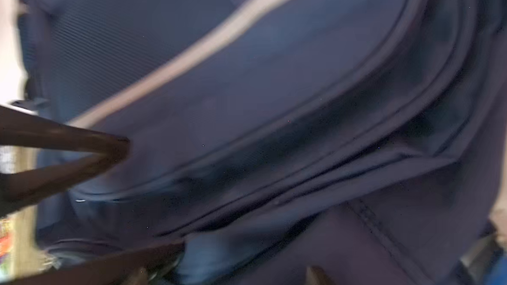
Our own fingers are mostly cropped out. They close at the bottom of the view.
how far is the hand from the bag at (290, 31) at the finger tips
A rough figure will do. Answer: 4 inches
